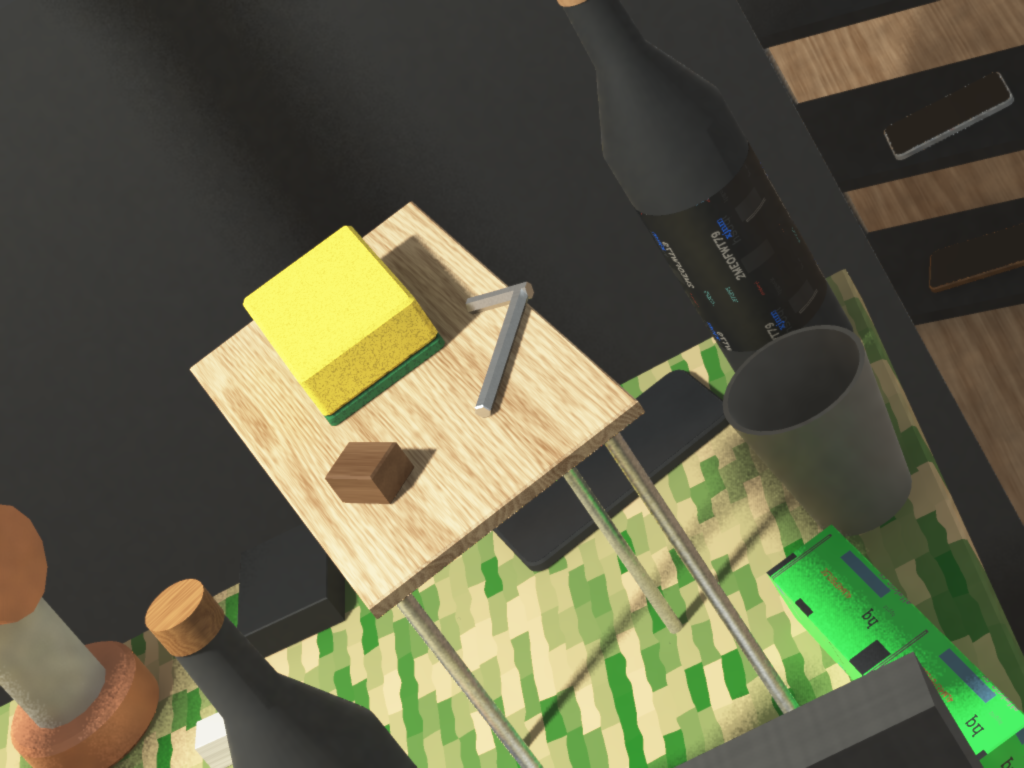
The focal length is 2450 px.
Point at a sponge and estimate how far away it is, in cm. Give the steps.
Location: (343, 324)
Edge pixels: (287, 364), (400, 282)
Span in the image = sqrt((400 - 287)^2 + (364 - 282)^2) = 140 px
Real span: about 6.3 cm
Distance from the camera = focal length * real span / span in the image = 2450 * 6.3 / 140 = 110.2 cm
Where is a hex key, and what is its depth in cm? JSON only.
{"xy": [504, 338], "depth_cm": 108.2}
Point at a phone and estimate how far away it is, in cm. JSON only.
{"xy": [654, 444], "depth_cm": 149.0}
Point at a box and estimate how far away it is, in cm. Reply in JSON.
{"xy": [288, 591], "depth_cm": 154.3}
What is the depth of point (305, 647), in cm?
153.1
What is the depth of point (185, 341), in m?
1.901
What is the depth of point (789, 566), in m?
1.299
